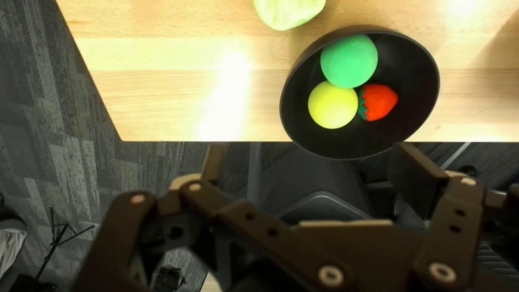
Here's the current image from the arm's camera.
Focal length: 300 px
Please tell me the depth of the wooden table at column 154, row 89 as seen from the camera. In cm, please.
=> ~39.6 centimetres.
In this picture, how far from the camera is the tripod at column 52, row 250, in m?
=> ~2.111 metres.
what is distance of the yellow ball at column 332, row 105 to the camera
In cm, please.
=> ~33.6 centimetres.
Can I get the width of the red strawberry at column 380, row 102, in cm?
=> ~4.1 centimetres.
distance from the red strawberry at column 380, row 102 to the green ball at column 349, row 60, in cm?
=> ~8.4 centimetres.
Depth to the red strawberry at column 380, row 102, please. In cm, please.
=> ~35.0 centimetres.
